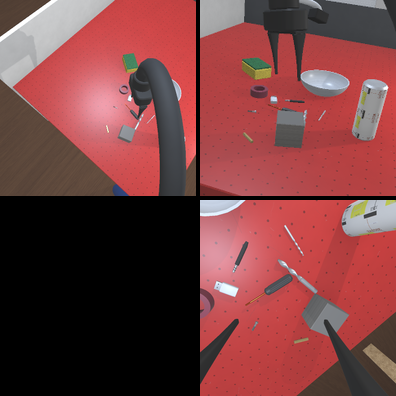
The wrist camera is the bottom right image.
Q: How far must the jaws travel forward to reach the level of the drill bit @ (298, 277)? Use centimetres. A rough figure will do. Digits only.
A: 10
Q: Please give the horizontal and the vertical move that line up the jaws with the bolt. Use centimetres. A rough figure will do. Digits only. Use signs: + is left and down.
A: (+6, +6)
Q: you're the gripper. is the screwdriver @ (275, 286) less than 5 centimetres from your fingertips? True or false?
A: False.
